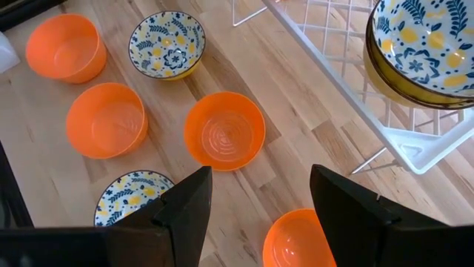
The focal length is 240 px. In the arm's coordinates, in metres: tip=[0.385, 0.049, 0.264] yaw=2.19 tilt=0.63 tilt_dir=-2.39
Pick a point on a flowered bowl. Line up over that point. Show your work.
Flowered bowl: pixel (142, 185)
Spot straight below the gripper: (266, 192)
Error right in the image ≈ -0.186 m
Error up in the image ≈ 0.010 m
Image right, in the arm's axes = (cos(yaw), sin(yaw)) = (cos(2.19), sin(2.19)) = (-0.580, 0.814)
Image up, in the arm's axes = (-sin(yaw), cos(yaw)) = (-0.814, -0.580)
Move = error right · image right + error up · image up = -0.186 · (-0.580, 0.814) + 0.010 · (-0.814, -0.580) = (0.100, -0.157) m
Goal = tip + move = (0.385, 0.049) + (0.100, -0.157) = (0.485, -0.108) m
Distance to move = √(0.100² + (-0.157)²) = 0.186 m
Lined up before the move (within 0.02 m)? 0.186 ≥ 0.02, so no
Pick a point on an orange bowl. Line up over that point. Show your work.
Orange bowl: pixel (224, 127)
Spot straight below the gripper: (266, 192)
Error right in the image ≈ -0.066 m
Error up in the image ≈ 0.106 m
Image right, in the arm's axes = (cos(yaw), sin(yaw)) = (cos(2.19), sin(2.19)) = (-0.580, 0.814)
Image up, in the arm's axes = (-sin(yaw), cos(yaw)) = (-0.814, -0.580)
Move = error right · image right + error up · image up = -0.066 · (-0.580, 0.814) + 0.106 · (-0.814, -0.580) = (-0.048, -0.115) m
Goal = tip + move = (0.385, 0.049) + (-0.048, -0.115) = (0.337, -0.066) m
Distance to move = √((-0.048)² + (-0.115)²) = 0.125 m
Lined up before the move (within 0.02 m)? 0.125 ≥ 0.02, so no
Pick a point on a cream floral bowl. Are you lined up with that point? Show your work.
Cream floral bowl: pixel (422, 28)
Spot straight below the gripper: (266, 192)
Error right in the image ≈ 0.157 m
Error up in the image ≈ 0.152 m
Image right, in the arm's axes = (cos(yaw), sin(yaw)) = (cos(2.19), sin(2.19)) = (-0.580, 0.814)
Image up, in the arm's axes = (-sin(yaw), cos(yaw)) = (-0.814, -0.580)
Move = error right · image right + error up · image up = 0.157 · (-0.580, 0.814) + 0.152 · (-0.814, -0.580) = (-0.215, 0.040) m
Goal = tip + move = (0.385, 0.049) + (-0.215, 0.040) = (0.170, 0.089) m
Distance to move = √((-0.215)² + 0.040²) = 0.219 m
Lined up (within 0.02 m)? 0.219 ≥ 0.02, so no
